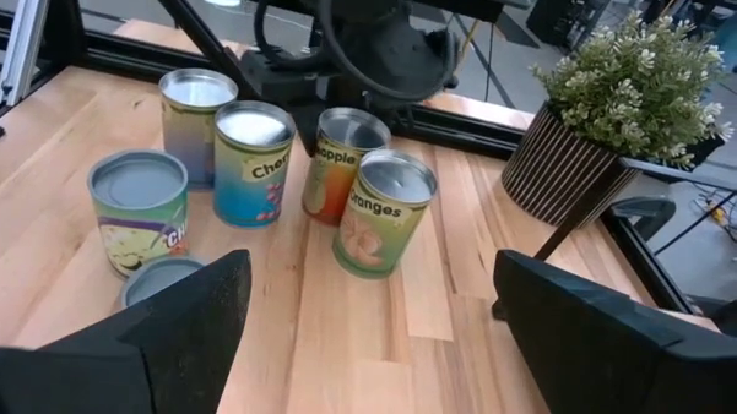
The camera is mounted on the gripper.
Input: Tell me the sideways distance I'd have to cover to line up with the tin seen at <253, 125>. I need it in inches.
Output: 3.4 inches to the left.
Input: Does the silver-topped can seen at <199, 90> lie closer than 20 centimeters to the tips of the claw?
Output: No.
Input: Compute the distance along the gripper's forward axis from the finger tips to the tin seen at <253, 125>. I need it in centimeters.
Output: ~24.2 centimeters.
